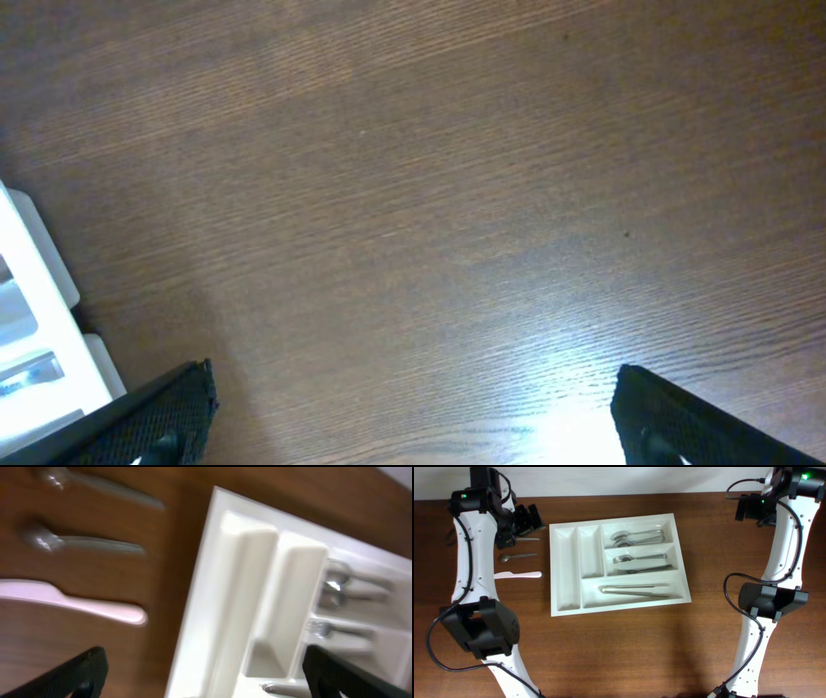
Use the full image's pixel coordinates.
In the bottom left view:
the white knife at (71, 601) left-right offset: left: 15.6 cm
